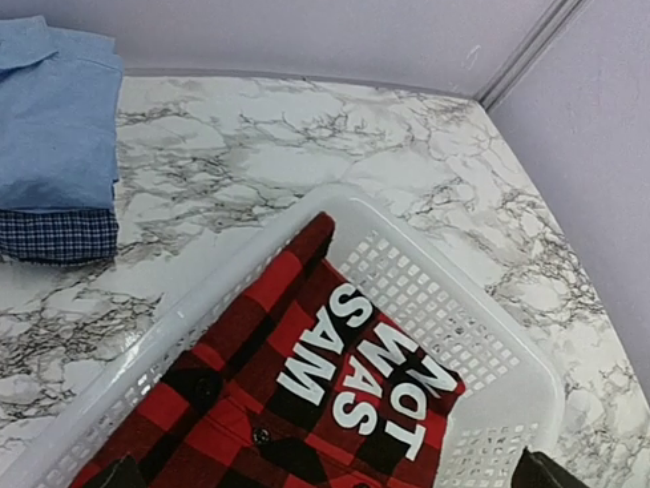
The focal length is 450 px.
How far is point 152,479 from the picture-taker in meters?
0.23

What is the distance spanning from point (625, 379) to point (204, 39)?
723 millimetres

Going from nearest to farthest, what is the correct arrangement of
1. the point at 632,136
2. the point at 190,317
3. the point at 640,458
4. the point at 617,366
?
1. the point at 190,317
2. the point at 640,458
3. the point at 617,366
4. the point at 632,136

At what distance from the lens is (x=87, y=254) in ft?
1.01

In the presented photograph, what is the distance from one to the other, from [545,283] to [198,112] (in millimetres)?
486

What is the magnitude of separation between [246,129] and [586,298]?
523 mm

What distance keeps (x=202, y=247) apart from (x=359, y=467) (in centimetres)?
22.4

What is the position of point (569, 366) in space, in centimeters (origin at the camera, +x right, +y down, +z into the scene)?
(30.4, 15.0, 48.7)

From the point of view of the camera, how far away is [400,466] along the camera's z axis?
311mm

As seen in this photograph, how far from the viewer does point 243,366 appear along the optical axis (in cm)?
29.0

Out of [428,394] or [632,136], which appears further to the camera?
[632,136]

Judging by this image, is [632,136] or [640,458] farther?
[632,136]

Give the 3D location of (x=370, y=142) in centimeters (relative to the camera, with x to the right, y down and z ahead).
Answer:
(5.7, -12.7, 55.5)

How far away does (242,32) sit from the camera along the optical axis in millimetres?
498

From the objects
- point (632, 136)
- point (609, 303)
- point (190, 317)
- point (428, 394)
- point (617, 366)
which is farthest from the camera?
point (609, 303)

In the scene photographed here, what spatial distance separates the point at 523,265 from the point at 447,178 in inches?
6.04

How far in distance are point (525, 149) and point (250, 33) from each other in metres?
0.53

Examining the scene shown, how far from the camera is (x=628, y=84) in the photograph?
56.3cm

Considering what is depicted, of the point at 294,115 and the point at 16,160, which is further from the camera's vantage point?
the point at 294,115

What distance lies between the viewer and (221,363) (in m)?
0.24

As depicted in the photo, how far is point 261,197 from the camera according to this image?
44.0cm

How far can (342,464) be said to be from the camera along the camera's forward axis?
0.29 metres

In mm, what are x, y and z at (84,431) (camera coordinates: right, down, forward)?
(-120, 92, 187)
